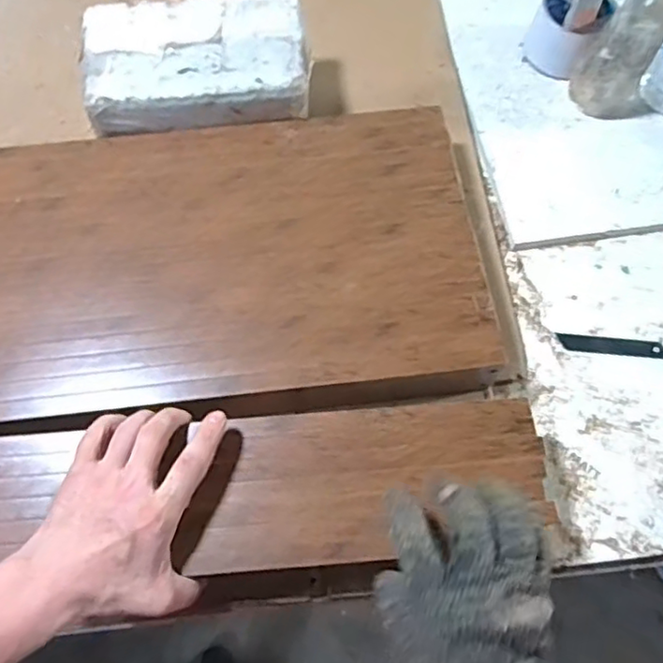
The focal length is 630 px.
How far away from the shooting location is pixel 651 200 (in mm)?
640

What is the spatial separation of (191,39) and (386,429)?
391 millimetres

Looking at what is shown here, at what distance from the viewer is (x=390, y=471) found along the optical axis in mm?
463

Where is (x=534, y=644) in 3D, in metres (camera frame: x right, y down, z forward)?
(0.119, 0.185, 0.371)

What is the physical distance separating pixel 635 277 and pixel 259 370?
37.7cm

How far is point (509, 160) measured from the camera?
2.160 ft

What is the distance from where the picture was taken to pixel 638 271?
62.0 cm

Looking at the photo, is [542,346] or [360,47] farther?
[360,47]

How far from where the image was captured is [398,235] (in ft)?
1.780

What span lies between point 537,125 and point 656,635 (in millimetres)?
1075

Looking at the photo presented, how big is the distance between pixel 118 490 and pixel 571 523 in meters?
0.359

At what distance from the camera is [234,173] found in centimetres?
56.7

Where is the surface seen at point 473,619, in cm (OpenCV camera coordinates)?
(8.2, 16.7, 36.4)

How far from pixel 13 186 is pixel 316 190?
270 millimetres

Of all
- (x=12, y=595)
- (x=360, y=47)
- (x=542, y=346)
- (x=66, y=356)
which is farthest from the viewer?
(x=360, y=47)

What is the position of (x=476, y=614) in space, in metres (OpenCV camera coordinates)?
(0.084, 0.165, 0.366)

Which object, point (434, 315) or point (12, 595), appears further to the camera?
point (434, 315)

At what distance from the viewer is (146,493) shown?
40.8cm

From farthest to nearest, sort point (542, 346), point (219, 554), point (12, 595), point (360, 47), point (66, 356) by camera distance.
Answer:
point (360, 47)
point (542, 346)
point (66, 356)
point (219, 554)
point (12, 595)

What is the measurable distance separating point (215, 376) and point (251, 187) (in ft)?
0.590

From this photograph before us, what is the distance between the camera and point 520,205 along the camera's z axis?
0.640 m

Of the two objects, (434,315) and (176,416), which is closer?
(176,416)

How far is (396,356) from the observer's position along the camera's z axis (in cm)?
49.8
